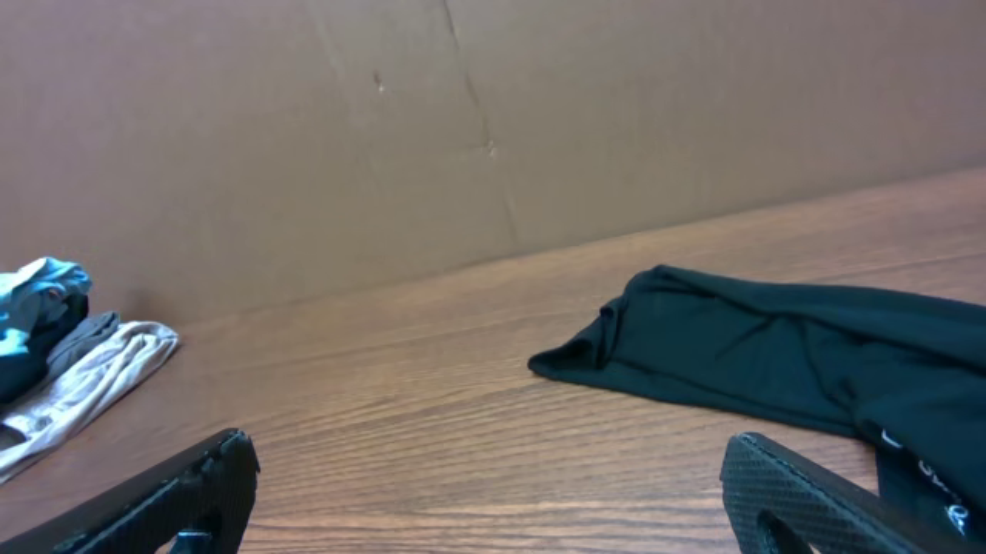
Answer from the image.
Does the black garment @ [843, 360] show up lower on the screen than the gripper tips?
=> nope
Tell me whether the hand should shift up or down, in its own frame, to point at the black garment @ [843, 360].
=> down
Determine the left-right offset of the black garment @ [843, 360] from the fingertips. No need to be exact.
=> right by 22 cm
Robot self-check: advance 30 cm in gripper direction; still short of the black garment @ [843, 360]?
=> nope
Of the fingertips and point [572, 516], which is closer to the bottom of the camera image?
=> point [572, 516]
